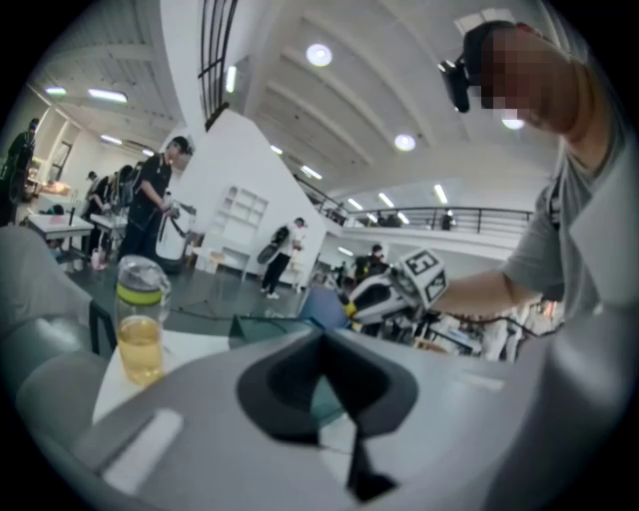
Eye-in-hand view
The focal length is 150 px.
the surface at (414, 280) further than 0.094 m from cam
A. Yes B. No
A. Yes
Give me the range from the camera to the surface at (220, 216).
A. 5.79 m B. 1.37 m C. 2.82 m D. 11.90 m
C. 2.82 m
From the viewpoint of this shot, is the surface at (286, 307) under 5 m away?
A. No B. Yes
B. Yes
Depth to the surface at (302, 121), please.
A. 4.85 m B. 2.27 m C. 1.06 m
A. 4.85 m
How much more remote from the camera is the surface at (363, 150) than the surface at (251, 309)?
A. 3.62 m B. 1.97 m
A. 3.62 m
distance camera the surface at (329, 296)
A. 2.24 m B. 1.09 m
B. 1.09 m
